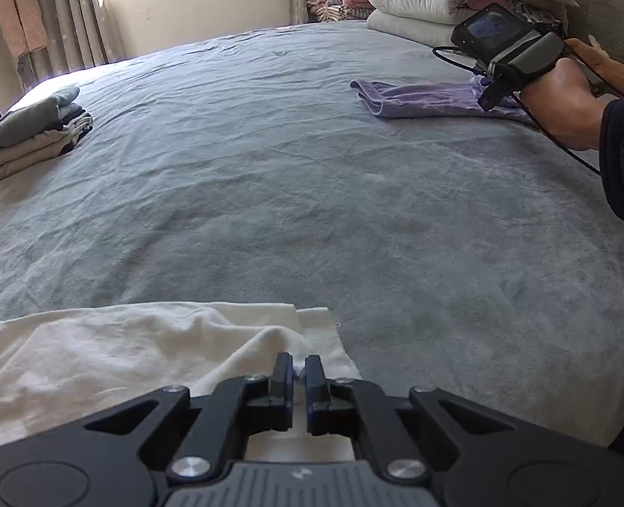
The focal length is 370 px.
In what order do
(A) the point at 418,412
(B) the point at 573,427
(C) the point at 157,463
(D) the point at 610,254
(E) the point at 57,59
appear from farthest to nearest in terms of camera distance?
(E) the point at 57,59 > (D) the point at 610,254 > (B) the point at 573,427 > (A) the point at 418,412 > (C) the point at 157,463

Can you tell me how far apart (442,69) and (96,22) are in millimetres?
2329

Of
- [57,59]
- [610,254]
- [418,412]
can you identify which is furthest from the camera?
[57,59]

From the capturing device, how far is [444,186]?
322 millimetres

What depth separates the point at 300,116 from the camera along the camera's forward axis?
48.0cm

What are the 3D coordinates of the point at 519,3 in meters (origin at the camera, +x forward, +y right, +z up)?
(0.771, 0.620, 0.752)

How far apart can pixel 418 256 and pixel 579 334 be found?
128 millimetres

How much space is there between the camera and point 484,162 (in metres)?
0.358

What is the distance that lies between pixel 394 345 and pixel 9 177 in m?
0.669

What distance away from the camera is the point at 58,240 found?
0.303 metres

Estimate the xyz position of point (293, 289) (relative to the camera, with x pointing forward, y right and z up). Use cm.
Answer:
(23.7, -1.2, -2.3)

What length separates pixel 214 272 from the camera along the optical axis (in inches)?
9.95

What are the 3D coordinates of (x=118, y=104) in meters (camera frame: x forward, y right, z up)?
(0.680, -0.419, 0.333)

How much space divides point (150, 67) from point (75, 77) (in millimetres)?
510

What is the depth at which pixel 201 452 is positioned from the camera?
0.193ft

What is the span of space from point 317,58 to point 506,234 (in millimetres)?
722

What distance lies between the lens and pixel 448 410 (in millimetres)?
82

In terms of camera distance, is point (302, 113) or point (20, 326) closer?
point (20, 326)

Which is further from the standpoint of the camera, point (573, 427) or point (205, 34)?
point (205, 34)

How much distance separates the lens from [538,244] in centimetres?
25.4

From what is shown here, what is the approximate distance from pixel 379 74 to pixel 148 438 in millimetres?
722

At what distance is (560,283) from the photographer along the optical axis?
0.222 metres

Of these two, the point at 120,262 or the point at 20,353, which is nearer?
the point at 20,353
